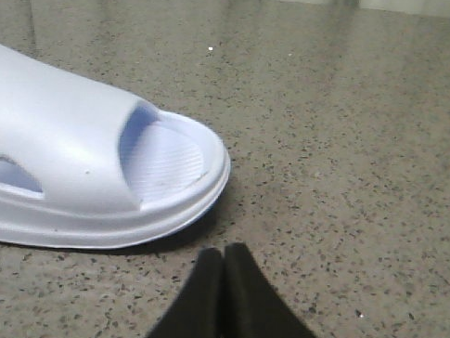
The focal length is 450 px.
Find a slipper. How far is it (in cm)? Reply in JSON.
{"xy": [54, 166], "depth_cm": 17.8}
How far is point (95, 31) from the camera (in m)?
0.43
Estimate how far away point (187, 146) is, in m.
0.23
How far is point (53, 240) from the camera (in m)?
0.19
